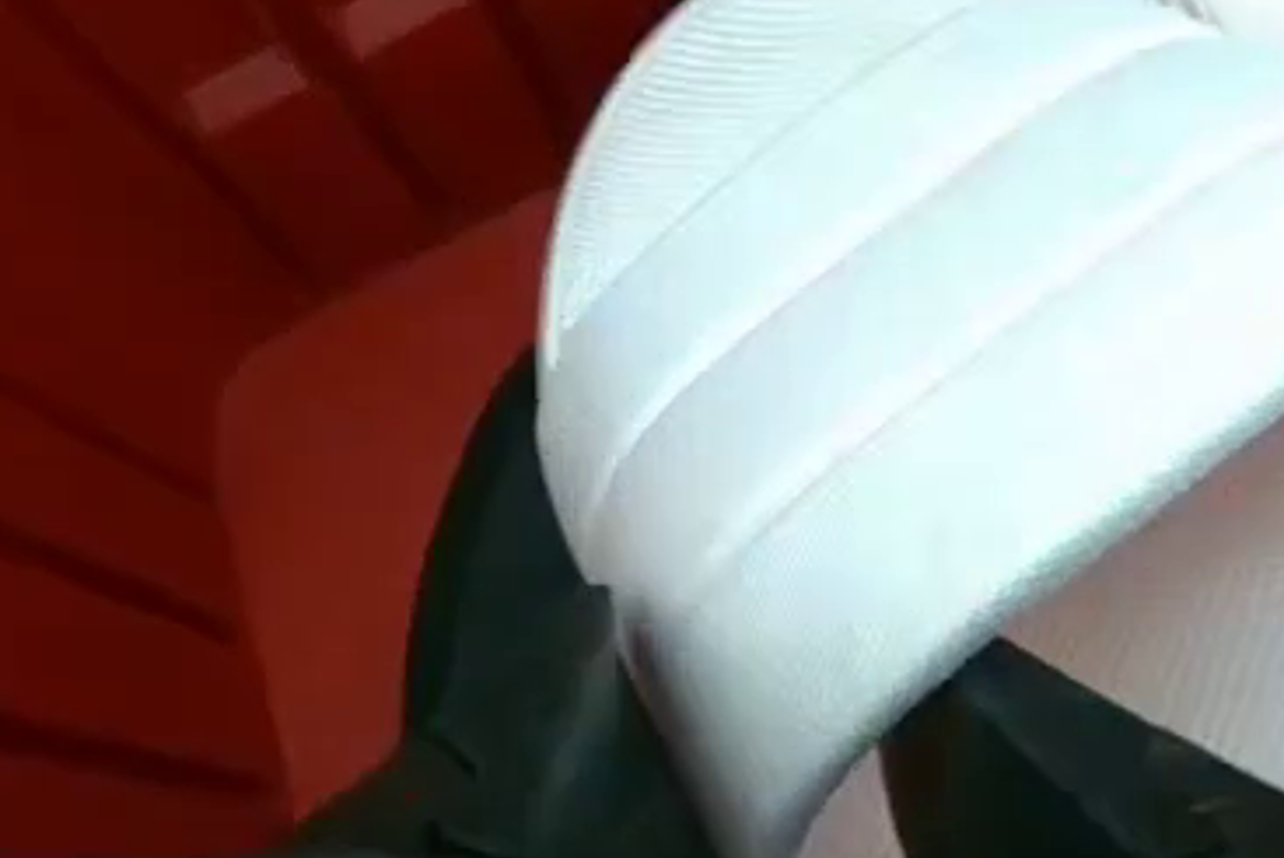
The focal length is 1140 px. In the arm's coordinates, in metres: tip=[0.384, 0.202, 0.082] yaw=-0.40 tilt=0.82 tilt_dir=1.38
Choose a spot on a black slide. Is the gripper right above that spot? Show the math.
Black slide: at (530, 663)
Where the gripper would land: (743, 623)
Error right in the picture ≈ -0.013 m
Error up in the picture ≈ -0.010 m
Picture right, in the arm's axes = (cos(yaw), sin(yaw)) = (cos(-0.40), sin(-0.40)) = (0.921, -0.389)
Picture up, in the arm's axes = (-sin(yaw), cos(yaw)) = (0.389, 0.921)
Move = error right · picture right + error up · picture up = -0.013 · (0.921, -0.389) + (-0.010) · (0.389, 0.921) = (-0.016, -0.004) m
New position = tip + move = (0.384, 0.202) + (-0.016, -0.004) = (0.368, 0.198) m
Distance to move = √((-0.016)² + (-0.004)²) = 0.016 m
Lined up (within 0.02 m)? 0.016 < 0.02, so yes
